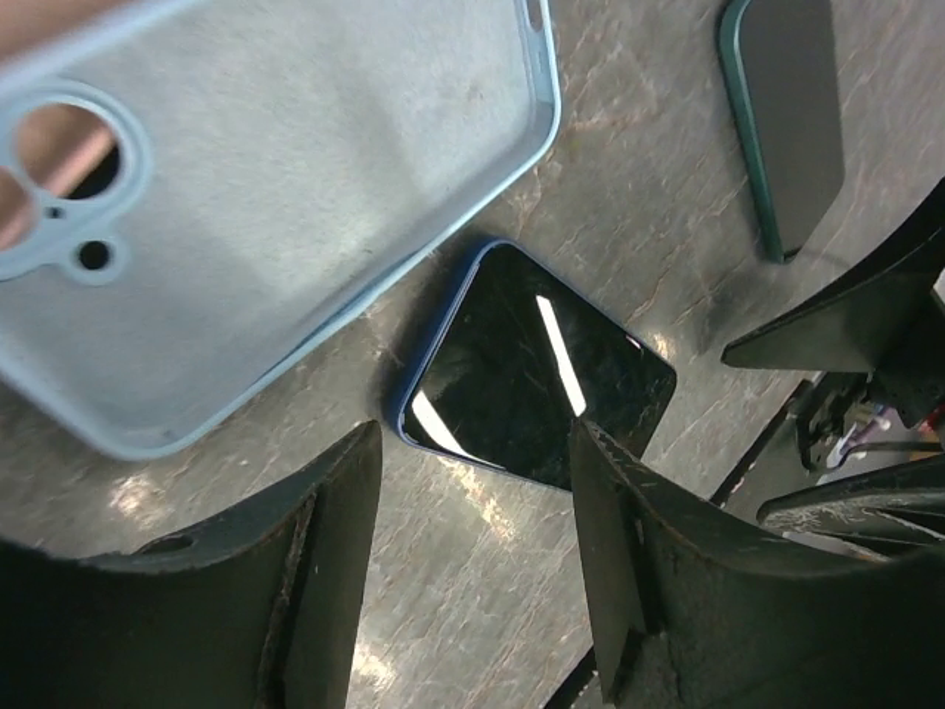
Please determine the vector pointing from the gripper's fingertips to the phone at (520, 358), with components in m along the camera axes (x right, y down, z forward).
[0.015, -0.018, 0.047]
